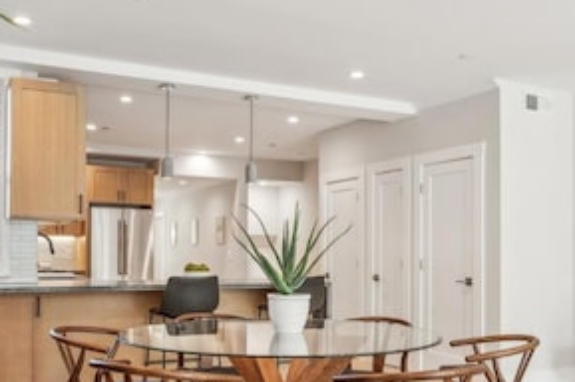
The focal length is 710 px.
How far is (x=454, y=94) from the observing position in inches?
243

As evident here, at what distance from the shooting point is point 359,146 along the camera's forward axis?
760cm

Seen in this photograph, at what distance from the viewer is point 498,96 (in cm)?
586

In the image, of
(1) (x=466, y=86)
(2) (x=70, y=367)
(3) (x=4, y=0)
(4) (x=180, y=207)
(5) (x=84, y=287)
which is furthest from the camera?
(4) (x=180, y=207)

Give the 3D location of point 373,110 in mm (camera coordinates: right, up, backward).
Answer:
(779, 718, -6532)

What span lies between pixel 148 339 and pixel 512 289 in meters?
3.69

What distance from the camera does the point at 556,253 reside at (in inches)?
237

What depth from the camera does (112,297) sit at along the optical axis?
5.18 meters

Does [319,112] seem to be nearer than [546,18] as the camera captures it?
No

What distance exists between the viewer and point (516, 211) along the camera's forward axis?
584 centimetres

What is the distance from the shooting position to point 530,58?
5164 mm

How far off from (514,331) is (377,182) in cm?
220

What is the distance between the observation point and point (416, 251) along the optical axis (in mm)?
6626

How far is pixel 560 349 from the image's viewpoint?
5963mm

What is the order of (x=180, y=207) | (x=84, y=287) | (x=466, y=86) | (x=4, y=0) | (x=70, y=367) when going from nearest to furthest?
(x=70, y=367) → (x=4, y=0) → (x=84, y=287) → (x=466, y=86) → (x=180, y=207)

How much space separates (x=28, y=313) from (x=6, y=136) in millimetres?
1302

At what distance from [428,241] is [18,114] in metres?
3.64

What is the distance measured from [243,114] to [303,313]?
163 inches

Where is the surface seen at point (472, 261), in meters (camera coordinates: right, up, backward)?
(1.57, -0.61, -5.99)

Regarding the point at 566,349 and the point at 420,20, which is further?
the point at 566,349

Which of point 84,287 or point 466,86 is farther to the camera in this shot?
point 466,86

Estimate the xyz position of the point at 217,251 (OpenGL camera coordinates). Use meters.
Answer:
(-1.00, -0.89, -10.25)

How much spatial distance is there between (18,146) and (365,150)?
364 cm
